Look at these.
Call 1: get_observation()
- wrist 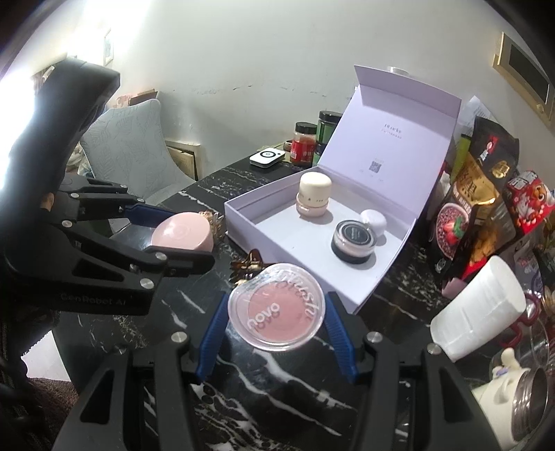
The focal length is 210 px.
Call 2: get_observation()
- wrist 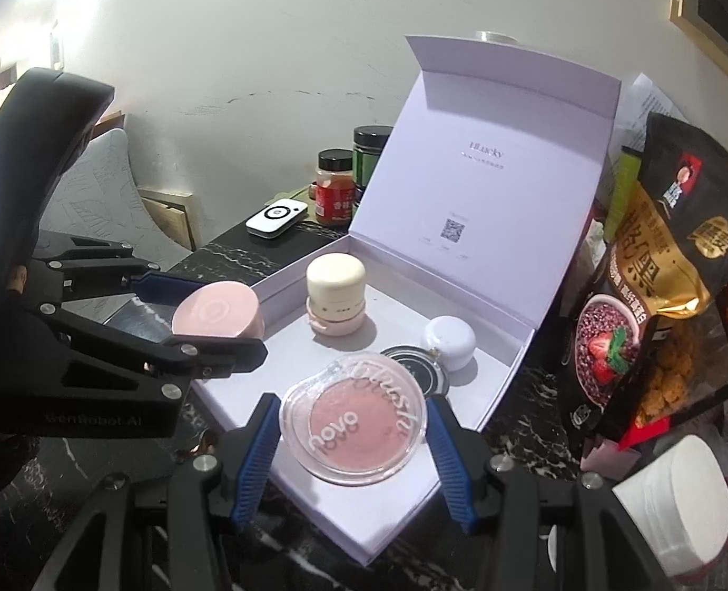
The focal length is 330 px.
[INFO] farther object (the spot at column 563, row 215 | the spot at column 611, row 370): spot at column 563, row 215
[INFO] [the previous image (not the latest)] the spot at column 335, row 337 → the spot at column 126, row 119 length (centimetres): 107.5
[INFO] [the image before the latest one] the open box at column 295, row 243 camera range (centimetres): 32.3
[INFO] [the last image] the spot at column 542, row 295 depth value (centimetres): 25.0
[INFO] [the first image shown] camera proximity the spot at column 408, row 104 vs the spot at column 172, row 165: spot at column 408, row 104
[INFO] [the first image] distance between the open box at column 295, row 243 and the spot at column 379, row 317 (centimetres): 16.4
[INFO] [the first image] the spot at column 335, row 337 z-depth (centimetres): 9.0
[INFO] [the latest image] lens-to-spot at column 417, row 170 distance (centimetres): 31.5
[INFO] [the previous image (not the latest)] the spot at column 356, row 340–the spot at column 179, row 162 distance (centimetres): 117.4
